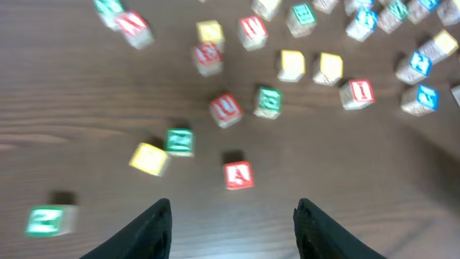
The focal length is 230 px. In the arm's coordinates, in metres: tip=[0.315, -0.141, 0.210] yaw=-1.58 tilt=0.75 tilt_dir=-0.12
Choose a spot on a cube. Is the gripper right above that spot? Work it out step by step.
Cube: at (237, 170)
Going straight down, the gripper lands at: (212, 203)
Offset right in the image ≈ 0.029 m
Offset up in the image ≈ 0.040 m
Image right, in the arm's axes = (cos(yaw), sin(yaw)) = (cos(-1.58), sin(-1.58)) = (-0.009, -1.000)
Image up, in the arm's axes = (-sin(yaw), cos(yaw)) = (1.000, -0.009)
Move = offset right × image right + offset up × image up = 0.029 × (-0.009, -1.000) + 0.040 × (1.000, -0.009) = (0.040, -0.029) m
Target = tip + move = (0.315, -0.141) + (0.040, -0.029) = (0.355, -0.170) m
Length of the move = √(0.040² + (-0.029)²) = 0.049 m
Lined up (within 0.02 m)? 0.049 ≥ 0.02, so no
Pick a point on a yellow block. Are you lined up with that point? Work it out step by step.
Yellow block: at (149, 158)
Going straight down, the gripper lands at: (212, 203)
Offset right in the image ≈ -0.077 m
Offset up in the image ≈ 0.051 m
Image right, in the arm's axes = (cos(yaw), sin(yaw)) = (cos(-1.58), sin(-1.58)) = (-0.009, -1.000)
Image up, in the arm's axes = (-sin(yaw), cos(yaw)) = (1.000, -0.009)
Move = offset right × image right + offset up × image up = -0.077 × (-0.009, -1.000) + 0.051 × (1.000, -0.009) = (0.052, 0.077) m
Target = tip + move = (0.315, -0.141) + (0.052, 0.077) = (0.367, -0.064) m
Length of the move = √(0.052² + 0.077²) = 0.093 m
Lined up (within 0.02 m)? 0.093 ≥ 0.02, so no
